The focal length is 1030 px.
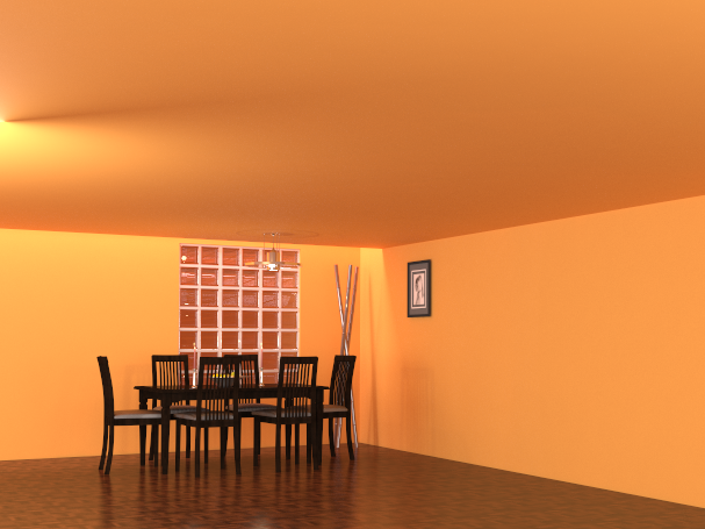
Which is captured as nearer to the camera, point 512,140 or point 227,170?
point 512,140

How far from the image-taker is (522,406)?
7.03 metres

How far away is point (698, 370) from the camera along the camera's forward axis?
5.57 metres

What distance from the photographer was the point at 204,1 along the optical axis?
252 cm

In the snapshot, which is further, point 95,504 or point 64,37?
point 95,504

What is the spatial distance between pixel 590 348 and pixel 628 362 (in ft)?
1.21

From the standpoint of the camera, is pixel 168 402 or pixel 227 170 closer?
pixel 227 170

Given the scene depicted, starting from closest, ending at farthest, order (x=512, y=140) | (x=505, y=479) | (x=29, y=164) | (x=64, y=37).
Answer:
(x=64, y=37) → (x=512, y=140) → (x=29, y=164) → (x=505, y=479)

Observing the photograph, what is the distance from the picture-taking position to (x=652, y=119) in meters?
3.72

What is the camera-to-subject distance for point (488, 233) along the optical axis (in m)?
7.50

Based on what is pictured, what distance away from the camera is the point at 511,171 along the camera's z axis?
4895mm

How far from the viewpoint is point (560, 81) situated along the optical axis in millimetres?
3218

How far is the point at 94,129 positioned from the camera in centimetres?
405

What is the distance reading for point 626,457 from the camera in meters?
6.05

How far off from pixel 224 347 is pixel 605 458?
3.68m

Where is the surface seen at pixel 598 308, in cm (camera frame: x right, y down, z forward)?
(154, 27, 635)

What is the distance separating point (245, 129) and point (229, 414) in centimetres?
343

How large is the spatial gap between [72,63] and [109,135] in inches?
42.3

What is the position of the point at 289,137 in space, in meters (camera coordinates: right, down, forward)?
(-0.25, -0.50, 4.16)

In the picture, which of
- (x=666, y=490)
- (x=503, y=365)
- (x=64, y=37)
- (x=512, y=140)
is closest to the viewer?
(x=64, y=37)

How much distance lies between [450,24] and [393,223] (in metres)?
4.44

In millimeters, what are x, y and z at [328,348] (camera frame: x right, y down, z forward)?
(-214, 745, 9155)

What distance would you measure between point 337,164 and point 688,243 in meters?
2.18
